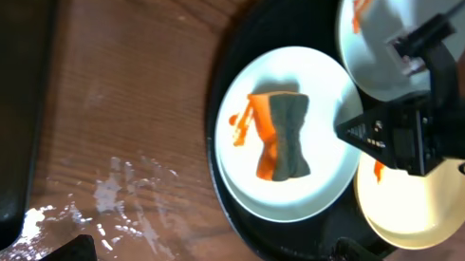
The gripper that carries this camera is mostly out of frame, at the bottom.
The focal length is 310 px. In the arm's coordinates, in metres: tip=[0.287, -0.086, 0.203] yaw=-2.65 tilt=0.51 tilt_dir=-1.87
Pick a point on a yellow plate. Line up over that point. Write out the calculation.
Yellow plate: at (417, 208)
Going straight down, the gripper lands at: (129, 156)
Error right in the picture ~ 0.368 m
Error up in the picture ~ -0.084 m
Picture right, in the arm's axes = (cos(yaw), sin(yaw)) = (cos(-2.65), sin(-2.65)) = (-0.882, -0.472)
Picture up, in the arm's axes = (-sin(yaw), cos(yaw)) = (0.472, -0.882)
Move = error right * picture right + error up * picture up = 0.368 * (-0.882, -0.472) + (-0.084) * (0.472, -0.882) = (-0.364, -0.100) m
New position = tip + move = (0.287, -0.086) + (-0.364, -0.100) = (-0.077, -0.186) m
Length of the move = sqrt((-0.364)**2 + (-0.100)**2) = 0.377 m
Lined up before the move (within 0.02 m)? 0.377 >= 0.02, so no
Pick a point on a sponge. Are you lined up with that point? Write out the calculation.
Sponge: at (280, 106)
Going straight down, the gripper lands at: (129, 156)
Error right in the picture ~ 0.138 m
Error up in the picture ~ 0.048 m
Picture right, in the arm's axes = (cos(yaw), sin(yaw)) = (cos(-2.65), sin(-2.65)) = (-0.882, -0.472)
Picture up, in the arm's axes = (-sin(yaw), cos(yaw)) = (0.472, -0.882)
Move = error right * picture right + error up * picture up = 0.138 * (-0.882, -0.472) + 0.048 * (0.472, -0.882) = (-0.099, -0.107) m
New position = tip + move = (0.287, -0.086) + (-0.099, -0.107) = (0.188, -0.193) m
Length of the move = sqrt((-0.099)**2 + (-0.107)**2) = 0.146 m
Lined up (within 0.02 m)? 0.146 >= 0.02, so no
